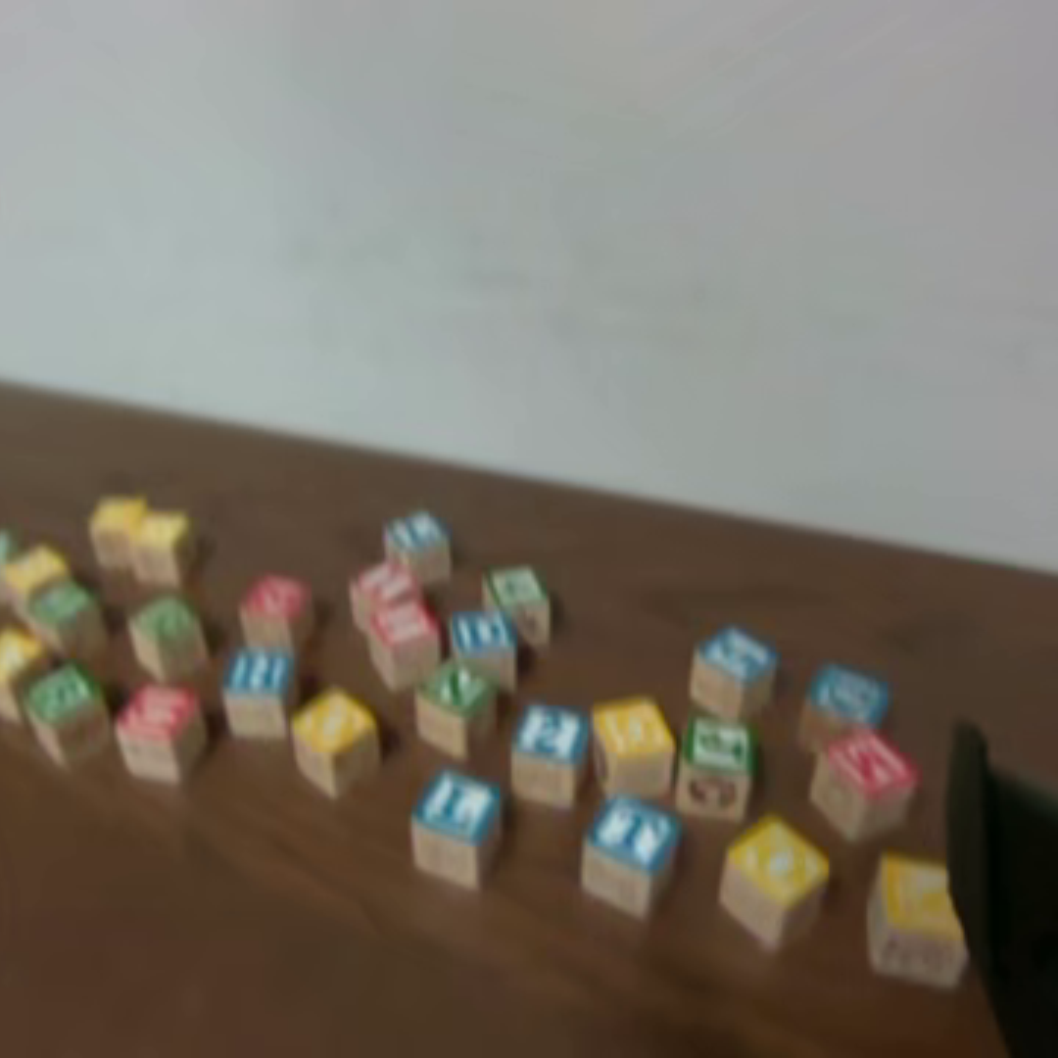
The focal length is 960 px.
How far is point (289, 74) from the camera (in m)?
0.590
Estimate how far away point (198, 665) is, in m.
0.530
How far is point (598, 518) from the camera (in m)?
0.627
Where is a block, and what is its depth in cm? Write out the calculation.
Pixel: (633, 839)
Endpoints: (605, 901), (651, 809)
Size in pixels = √((651 − 605)² + (901 − 809)²) = 103 px
Real size ≈ 4.2 cm
Distance from the camera = focal length × real size ÷ size in pixels = 960 × 4.2 ÷ 103 = 39.1 cm
